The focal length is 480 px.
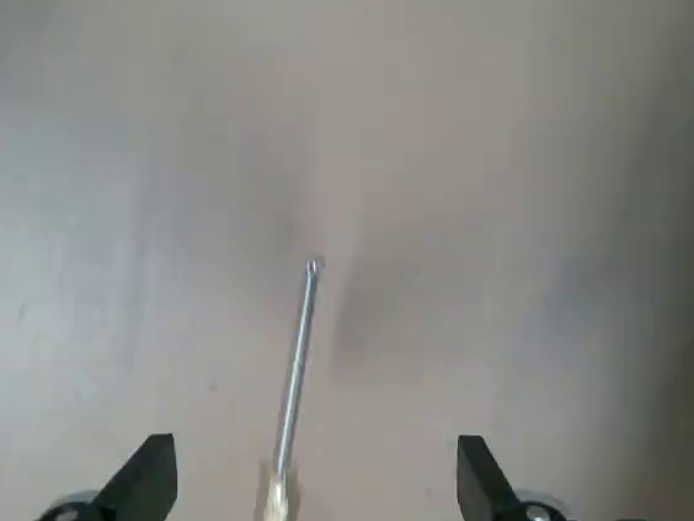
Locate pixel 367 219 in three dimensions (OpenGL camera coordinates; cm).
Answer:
(0.9, 1.8, -21.6)

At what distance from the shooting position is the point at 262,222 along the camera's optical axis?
8.47 inches

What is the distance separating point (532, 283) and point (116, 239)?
192mm

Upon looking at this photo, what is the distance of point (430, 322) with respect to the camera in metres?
0.22

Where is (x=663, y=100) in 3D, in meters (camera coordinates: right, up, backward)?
(0.140, 0.071, -0.211)

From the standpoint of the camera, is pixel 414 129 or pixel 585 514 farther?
pixel 585 514

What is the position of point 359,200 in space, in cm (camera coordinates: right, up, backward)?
(0.6, 2.7, -21.4)

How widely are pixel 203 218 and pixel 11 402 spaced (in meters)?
0.13

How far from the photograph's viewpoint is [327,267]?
21.8 centimetres

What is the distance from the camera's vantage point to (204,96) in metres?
0.21

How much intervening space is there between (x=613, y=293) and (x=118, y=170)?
23.3 centimetres

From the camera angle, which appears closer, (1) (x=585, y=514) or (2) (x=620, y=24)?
(2) (x=620, y=24)

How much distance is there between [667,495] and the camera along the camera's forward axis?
237mm

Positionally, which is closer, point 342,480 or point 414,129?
point 414,129

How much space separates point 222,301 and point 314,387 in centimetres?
6.0

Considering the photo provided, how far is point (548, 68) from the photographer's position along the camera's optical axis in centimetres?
20.8

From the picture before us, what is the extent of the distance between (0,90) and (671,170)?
29.8 centimetres

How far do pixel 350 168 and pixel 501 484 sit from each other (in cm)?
14.3

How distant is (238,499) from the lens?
233 mm

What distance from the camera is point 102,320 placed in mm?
220

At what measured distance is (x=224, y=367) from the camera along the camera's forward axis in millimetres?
224
